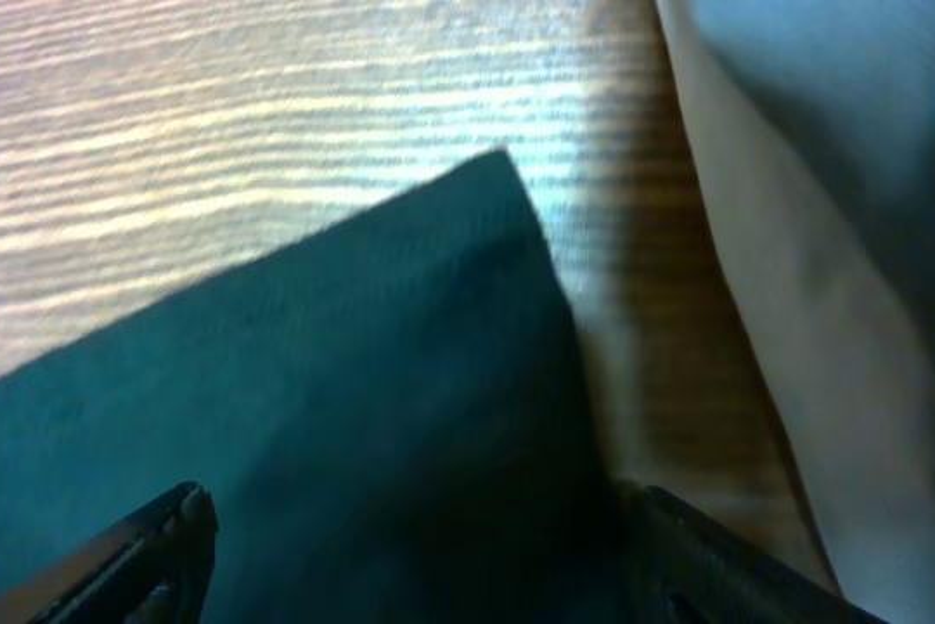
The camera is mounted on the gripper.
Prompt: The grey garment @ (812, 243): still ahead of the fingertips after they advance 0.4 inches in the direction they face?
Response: Yes.

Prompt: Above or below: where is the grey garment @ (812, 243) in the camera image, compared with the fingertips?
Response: In the camera image, the grey garment @ (812, 243) is above the fingertips.

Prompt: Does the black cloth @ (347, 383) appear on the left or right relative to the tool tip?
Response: I'm going with left.

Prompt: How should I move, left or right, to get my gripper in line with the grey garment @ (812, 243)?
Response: Right, judging by the image.

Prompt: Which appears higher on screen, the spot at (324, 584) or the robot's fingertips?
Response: In the image, the robot's fingertips appear higher than the spot at (324, 584).

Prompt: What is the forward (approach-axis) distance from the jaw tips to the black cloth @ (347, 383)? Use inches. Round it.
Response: The black cloth @ (347, 383) is 1 inch ahead.

